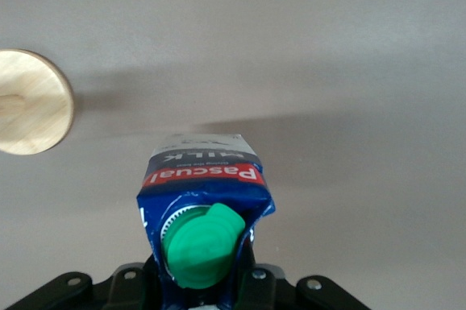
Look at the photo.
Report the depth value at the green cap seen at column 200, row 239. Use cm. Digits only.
12.1
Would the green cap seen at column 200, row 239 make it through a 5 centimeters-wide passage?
Yes
